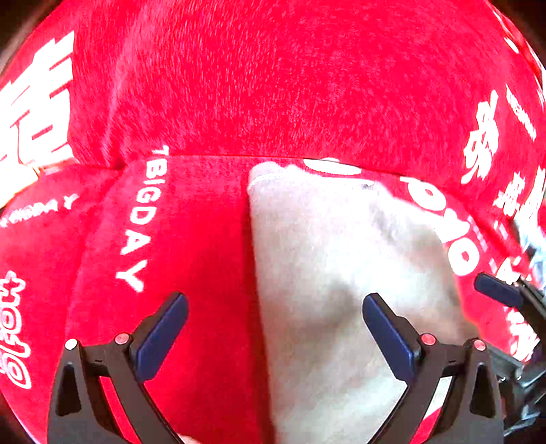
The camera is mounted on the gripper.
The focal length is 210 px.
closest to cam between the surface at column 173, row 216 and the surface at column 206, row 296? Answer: the surface at column 206, row 296
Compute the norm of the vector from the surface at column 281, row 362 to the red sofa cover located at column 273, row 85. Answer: 0.252 m
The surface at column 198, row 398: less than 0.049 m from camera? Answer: no
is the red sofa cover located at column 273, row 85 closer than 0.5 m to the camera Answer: yes
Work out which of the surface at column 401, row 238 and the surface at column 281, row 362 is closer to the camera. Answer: the surface at column 281, row 362
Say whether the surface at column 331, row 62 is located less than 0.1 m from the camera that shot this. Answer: no
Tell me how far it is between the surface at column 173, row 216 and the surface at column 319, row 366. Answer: 0.202 m
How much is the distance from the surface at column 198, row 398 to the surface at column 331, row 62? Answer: 0.339 m
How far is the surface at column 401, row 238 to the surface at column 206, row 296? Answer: 0.189 m
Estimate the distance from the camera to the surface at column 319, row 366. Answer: 0.114 m
